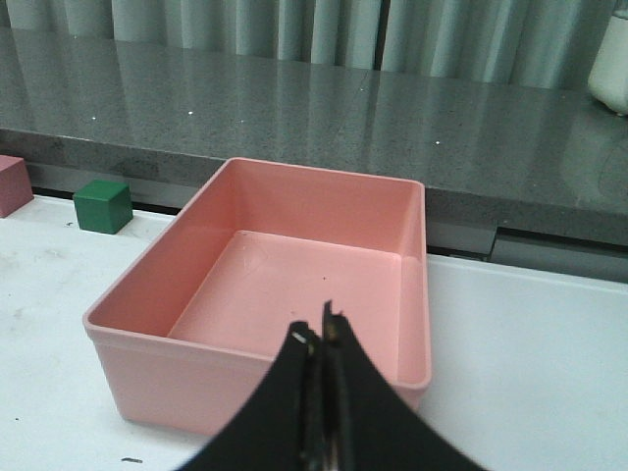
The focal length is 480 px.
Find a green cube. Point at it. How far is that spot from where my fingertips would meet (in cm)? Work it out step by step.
Where the fingertips would meet: at (323, 356), depth ≈ 11.7 cm
Green cube: at (103, 206), depth ≈ 59.3 cm
Forward = object depth - fingertip depth = 59.3 - 11.7 = 47.6 cm
Right of the fingertips ≈ -25.6 cm
Down from the fingertips ≈ -5.3 cm
Total distance = sqrt(forward^2 + right^2 + down^2) = sqrt(47.6^2 + (-25.6)^2 + (-5.3)^2) = 54.3 cm
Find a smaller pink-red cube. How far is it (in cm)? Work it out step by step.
Pixel: (16, 191)
Edge pixels: (16, 157), (16, 209)
Size in pixels = 209 - 157 = 52 px
Actual size ≈ 6.9 cm
Depth = focal length * actual size / size in pixels = 480 * 6.9 / 52 = 63.7 cm
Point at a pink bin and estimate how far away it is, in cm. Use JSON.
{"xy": [276, 239], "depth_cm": 61.4}
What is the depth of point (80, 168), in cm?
65.5
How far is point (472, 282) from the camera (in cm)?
57.0
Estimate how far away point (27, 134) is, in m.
0.64
